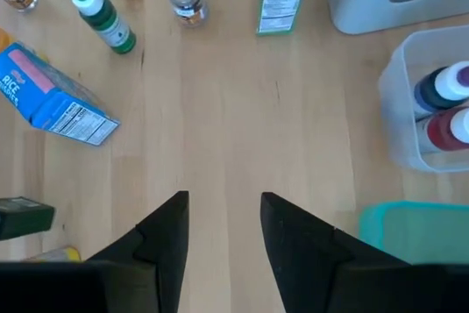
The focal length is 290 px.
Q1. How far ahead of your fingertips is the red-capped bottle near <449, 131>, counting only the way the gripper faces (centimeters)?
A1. The red-capped bottle near <449, 131>: 12.3 centimeters.

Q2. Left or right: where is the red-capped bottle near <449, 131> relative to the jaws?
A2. Right, judging by the image.

